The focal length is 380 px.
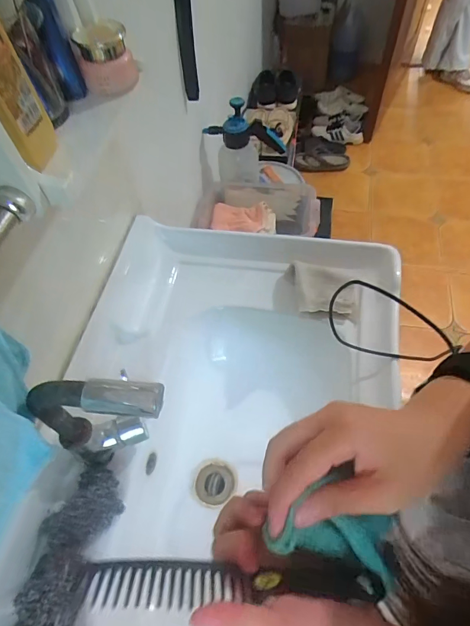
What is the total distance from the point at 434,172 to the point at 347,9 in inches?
28.85

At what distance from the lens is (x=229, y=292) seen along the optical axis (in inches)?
27.50

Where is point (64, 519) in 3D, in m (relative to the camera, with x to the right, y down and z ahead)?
(-0.209, 0.254, 0.468)

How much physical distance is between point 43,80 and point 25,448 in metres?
0.336

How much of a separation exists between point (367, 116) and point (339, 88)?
197 mm

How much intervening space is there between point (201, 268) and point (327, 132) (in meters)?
1.361

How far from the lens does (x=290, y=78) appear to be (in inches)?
54.49

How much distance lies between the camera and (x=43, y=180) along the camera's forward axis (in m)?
0.311

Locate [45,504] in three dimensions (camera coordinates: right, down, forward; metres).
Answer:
(-0.244, 0.246, 0.491)

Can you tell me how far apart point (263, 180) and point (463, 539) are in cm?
122.0

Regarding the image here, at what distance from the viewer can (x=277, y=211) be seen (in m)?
1.146

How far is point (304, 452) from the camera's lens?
23.5 cm

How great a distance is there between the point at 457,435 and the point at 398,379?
328 millimetres

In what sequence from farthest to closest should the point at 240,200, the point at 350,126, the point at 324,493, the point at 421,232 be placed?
the point at 350,126 → the point at 421,232 → the point at 240,200 → the point at 324,493

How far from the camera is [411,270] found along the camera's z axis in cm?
148.5

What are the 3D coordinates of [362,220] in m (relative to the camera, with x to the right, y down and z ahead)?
(0.529, -0.382, 1.585)

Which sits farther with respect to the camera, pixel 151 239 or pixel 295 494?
pixel 151 239

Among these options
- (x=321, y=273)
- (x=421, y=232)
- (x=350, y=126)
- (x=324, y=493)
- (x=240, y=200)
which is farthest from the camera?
(x=350, y=126)

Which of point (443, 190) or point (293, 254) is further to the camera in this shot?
point (443, 190)

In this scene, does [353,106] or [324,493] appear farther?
[353,106]

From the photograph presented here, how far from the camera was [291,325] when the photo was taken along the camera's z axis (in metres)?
0.642

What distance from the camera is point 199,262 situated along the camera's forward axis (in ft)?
2.285

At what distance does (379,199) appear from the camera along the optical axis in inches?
63.49
